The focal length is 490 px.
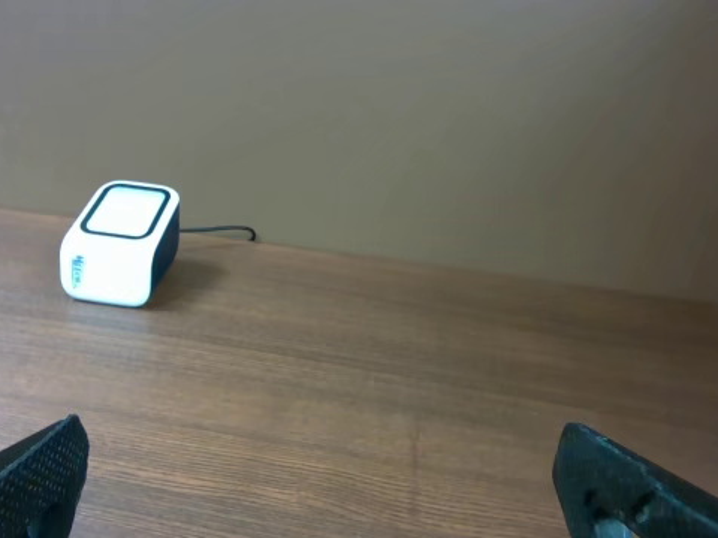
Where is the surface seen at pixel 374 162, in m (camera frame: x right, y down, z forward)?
(0.018, -0.127, 0.578)

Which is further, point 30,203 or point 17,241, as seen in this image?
point 30,203

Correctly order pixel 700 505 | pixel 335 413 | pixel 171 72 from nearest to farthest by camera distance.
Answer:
pixel 700 505
pixel 335 413
pixel 171 72

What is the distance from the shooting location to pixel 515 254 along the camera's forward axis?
0.629 meters

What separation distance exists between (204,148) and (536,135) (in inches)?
15.22

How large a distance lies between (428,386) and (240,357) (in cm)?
16.2

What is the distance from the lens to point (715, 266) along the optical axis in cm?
63.0

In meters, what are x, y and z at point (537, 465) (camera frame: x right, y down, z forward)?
(0.126, 0.139, 0.353)

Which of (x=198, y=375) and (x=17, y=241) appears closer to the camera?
(x=198, y=375)

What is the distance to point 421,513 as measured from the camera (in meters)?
0.303

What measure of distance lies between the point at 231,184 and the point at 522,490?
452mm

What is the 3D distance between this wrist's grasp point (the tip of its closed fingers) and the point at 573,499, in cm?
4.7

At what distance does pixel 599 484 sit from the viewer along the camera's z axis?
83 millimetres

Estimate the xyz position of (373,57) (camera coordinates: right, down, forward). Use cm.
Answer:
(1.5, -23.0, 52.7)

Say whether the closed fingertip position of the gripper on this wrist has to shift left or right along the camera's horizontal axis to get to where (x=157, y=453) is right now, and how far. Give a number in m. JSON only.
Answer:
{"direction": "left", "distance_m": 0.125}

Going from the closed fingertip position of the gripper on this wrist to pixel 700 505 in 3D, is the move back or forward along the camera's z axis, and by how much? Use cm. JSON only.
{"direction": "back", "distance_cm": 2.8}

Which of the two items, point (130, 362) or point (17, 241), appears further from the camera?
point (17, 241)

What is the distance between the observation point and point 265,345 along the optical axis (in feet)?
1.415

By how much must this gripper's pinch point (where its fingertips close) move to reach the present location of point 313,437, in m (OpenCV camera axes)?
(-0.025, 0.085, 0.249)

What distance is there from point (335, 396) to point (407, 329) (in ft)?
0.432

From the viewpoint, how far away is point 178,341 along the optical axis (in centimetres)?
41.9

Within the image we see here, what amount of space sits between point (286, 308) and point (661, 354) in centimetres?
38.7

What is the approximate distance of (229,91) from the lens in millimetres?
544

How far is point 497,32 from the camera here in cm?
51.6

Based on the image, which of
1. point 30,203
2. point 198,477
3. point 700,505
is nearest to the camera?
point 700,505

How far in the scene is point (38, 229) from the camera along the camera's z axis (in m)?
0.569

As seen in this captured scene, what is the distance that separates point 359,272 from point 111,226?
0.279m
